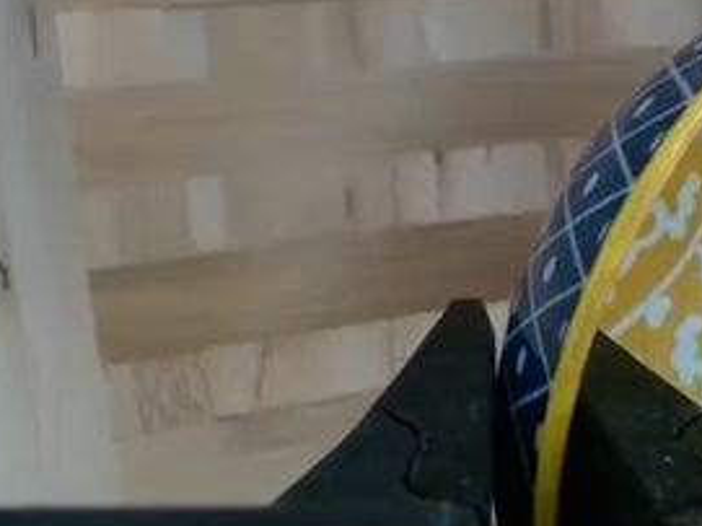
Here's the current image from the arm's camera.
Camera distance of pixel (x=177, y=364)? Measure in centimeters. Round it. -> Somewhere near 14 cm.
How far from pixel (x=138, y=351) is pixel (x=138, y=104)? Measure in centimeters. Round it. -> Estimated: 4 cm.
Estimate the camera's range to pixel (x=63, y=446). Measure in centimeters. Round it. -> 30 cm.
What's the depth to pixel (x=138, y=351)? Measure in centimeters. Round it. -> 13 cm.
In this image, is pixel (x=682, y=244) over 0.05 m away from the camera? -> yes
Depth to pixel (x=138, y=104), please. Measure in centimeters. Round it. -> 13 cm or so.
